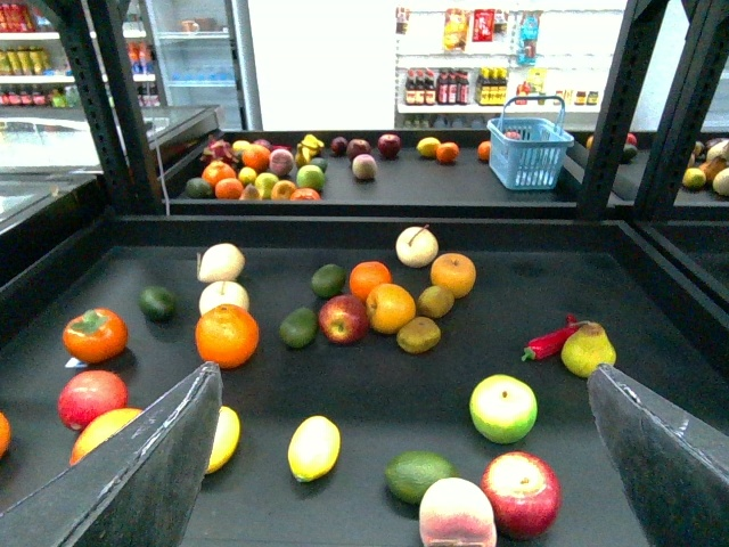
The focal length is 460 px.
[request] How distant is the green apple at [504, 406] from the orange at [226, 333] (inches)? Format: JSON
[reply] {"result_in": 15.7}
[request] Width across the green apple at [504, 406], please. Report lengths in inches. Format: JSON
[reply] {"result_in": 3.3}
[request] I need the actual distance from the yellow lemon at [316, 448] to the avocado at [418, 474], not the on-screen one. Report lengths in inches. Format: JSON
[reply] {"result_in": 4.8}
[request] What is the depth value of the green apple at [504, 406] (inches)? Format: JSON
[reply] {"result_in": 22.1}
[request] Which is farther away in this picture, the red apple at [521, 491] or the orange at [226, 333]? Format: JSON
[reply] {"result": "orange"}
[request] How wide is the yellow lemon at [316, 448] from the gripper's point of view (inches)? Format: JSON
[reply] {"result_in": 2.4}
